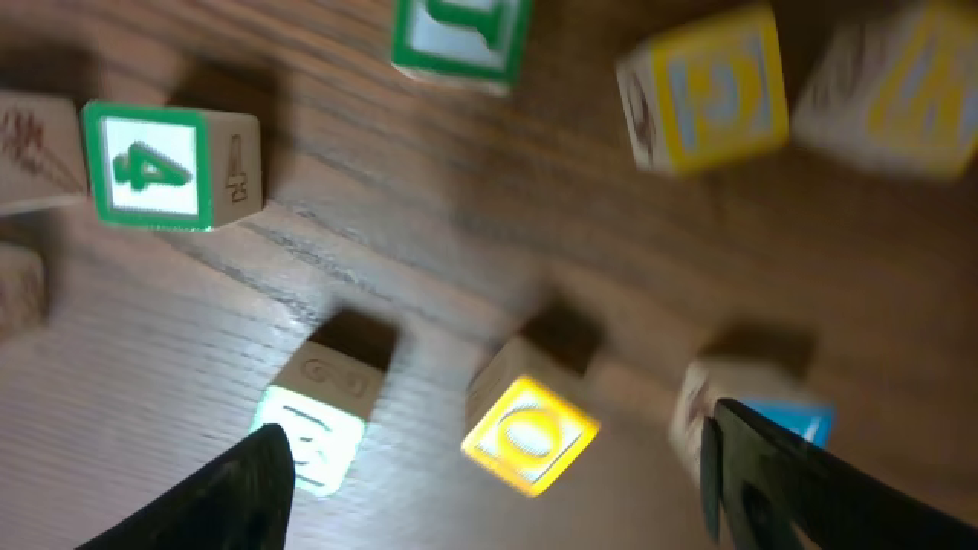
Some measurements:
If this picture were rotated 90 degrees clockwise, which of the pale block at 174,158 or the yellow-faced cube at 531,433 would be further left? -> the yellow-faced cube
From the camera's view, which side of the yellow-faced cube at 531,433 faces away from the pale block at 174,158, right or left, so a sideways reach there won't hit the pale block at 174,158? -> right
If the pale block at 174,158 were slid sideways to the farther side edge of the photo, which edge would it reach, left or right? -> right
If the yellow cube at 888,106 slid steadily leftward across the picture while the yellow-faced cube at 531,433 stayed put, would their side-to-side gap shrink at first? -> yes
